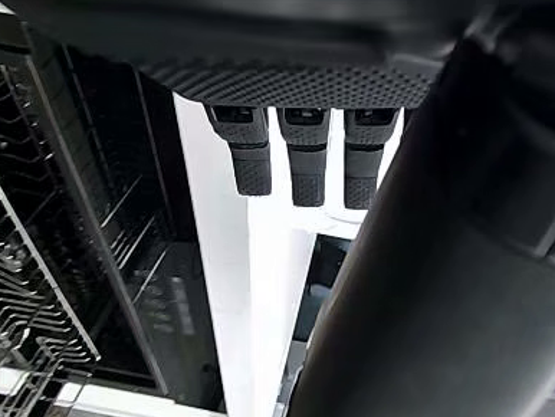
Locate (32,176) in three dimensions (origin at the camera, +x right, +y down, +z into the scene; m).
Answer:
(-0.221, -0.029, 0.429)

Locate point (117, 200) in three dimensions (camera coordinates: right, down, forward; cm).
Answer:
(-14.1, -0.6, 40.8)

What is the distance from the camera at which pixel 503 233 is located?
4.0 centimetres

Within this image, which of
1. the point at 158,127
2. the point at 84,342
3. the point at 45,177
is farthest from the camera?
the point at 84,342

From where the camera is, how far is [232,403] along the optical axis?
1.833 feet

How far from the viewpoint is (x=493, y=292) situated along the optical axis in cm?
4.3

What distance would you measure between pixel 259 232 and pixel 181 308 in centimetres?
19.6

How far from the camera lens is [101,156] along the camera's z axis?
1.231 feet

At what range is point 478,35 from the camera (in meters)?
0.05

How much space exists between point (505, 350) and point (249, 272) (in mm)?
320

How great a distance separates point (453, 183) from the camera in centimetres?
4.3

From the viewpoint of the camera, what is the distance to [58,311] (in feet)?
1.91

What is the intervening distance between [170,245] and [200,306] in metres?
0.10

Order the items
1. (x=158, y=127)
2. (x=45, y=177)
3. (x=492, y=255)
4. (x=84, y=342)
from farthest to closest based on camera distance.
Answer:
(x=84, y=342), (x=45, y=177), (x=158, y=127), (x=492, y=255)

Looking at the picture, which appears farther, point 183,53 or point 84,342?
point 84,342

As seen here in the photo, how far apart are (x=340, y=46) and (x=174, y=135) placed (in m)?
0.31

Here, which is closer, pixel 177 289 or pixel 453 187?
pixel 453 187

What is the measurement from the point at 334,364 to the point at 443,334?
0.71 inches

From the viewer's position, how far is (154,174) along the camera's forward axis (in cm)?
37.6

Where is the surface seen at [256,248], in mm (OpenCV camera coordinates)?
(-16, 33, 362)

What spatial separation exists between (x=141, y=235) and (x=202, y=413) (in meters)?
0.43

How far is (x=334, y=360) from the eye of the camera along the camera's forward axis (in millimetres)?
59

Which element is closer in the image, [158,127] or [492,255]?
[492,255]
